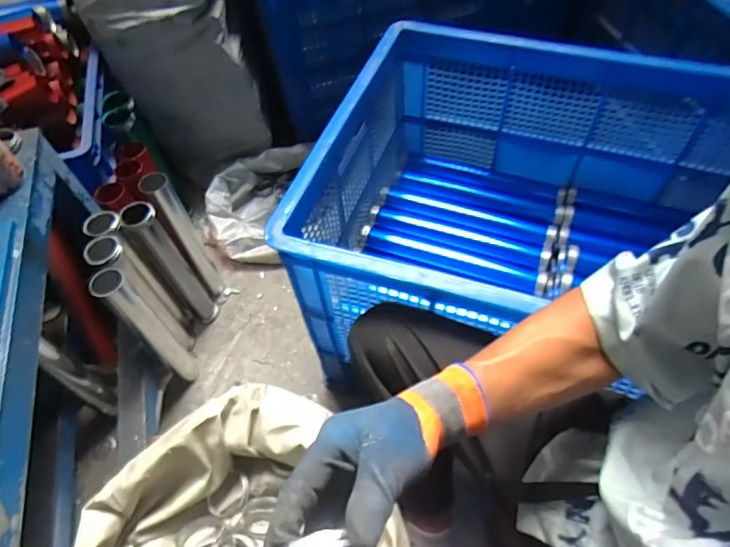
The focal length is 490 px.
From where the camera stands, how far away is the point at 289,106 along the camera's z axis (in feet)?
3.97

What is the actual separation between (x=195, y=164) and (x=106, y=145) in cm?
29.3

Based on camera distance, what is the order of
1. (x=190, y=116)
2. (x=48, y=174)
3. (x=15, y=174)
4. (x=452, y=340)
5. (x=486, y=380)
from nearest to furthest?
1. (x=486, y=380)
2. (x=452, y=340)
3. (x=15, y=174)
4. (x=48, y=174)
5. (x=190, y=116)

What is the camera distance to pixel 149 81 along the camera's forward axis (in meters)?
1.12

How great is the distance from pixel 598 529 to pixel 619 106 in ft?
2.27

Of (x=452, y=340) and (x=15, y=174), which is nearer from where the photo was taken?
(x=452, y=340)

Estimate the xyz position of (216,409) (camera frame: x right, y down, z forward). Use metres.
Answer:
(-0.183, 0.168, 0.604)

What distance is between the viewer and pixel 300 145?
1270mm

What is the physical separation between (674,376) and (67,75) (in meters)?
1.21

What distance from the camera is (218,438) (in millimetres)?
594

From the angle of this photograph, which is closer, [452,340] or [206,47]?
[452,340]

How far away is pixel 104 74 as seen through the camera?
3.488 ft

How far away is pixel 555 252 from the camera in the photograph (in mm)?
922

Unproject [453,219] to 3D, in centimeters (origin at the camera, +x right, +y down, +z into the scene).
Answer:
(17.8, -10.8, 98.5)

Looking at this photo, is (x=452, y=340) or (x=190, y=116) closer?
(x=452, y=340)

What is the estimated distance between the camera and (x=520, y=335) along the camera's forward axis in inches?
16.51

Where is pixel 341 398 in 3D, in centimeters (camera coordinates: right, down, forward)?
(-4.8, 25.6, 99.9)

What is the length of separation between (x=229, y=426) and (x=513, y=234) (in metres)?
0.64

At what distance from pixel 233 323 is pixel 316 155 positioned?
0.57 meters

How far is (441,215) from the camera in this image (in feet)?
3.27

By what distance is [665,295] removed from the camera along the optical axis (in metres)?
0.34

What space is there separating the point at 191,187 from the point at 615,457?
1.20 metres

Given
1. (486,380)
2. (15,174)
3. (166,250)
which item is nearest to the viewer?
(486,380)
